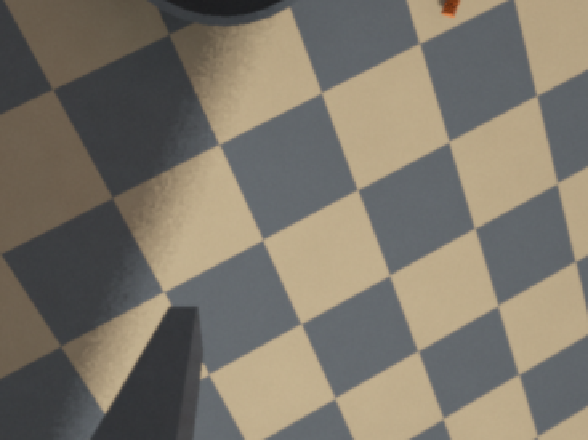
Is point (229, 362) nearer to the point the photo was taken from than point (212, 34)? Answer: No.
Is point (148, 192) farther from the camera than point (385, 436), or is it the other way around? Use a full sentence. Answer: Looking at point (148, 192) and point (385, 436), the one further back is point (385, 436).
Measure how far point (385, 436) and point (37, 274) are from each other. I need it in centimeters. Round it. Use a full sentence. Answer: Point (37, 274) lies at a distance from point (385, 436) of about 18 cm.
Can you measure point (229, 362) to point (212, 34) in centimeters? Round it. Use a full sentence. Answer: The vector from point (229, 362) to point (212, 34) has a length of 14 cm.
Checking: how far is point (342, 256) from point (434, 351) in centimeters? Round it. Use a full sentence. Answer: Between point (342, 256) and point (434, 351), the distance is 7 cm.
am i right that point (37, 274) is further from camera than point (342, 256) Answer: No.
I'm checking: point (434, 351) further than 50 cm from the camera? Answer: No.
